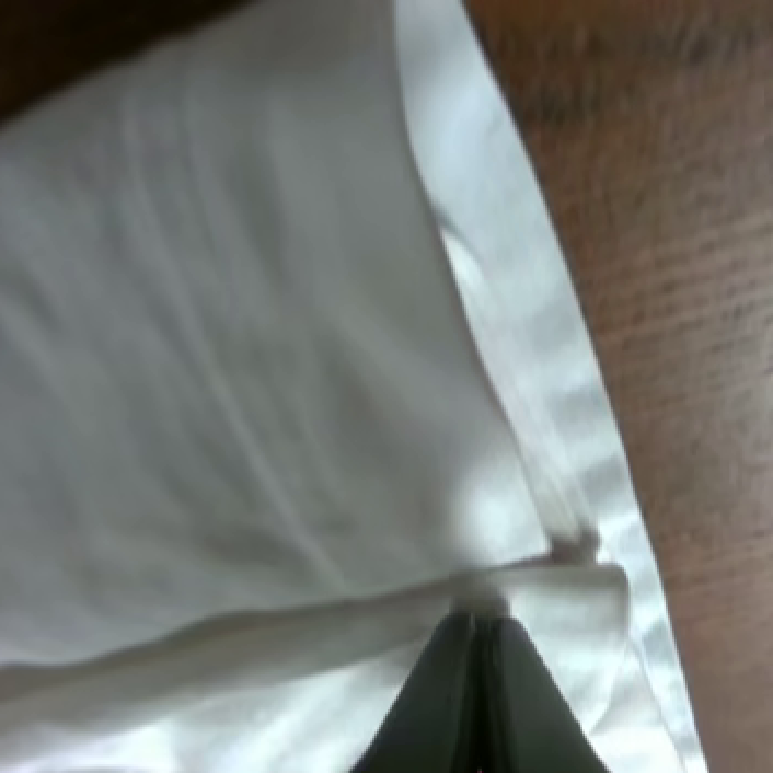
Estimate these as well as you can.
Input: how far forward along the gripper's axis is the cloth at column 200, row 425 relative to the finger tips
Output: Approx. 1.0 centimeters.
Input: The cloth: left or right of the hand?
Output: Left.
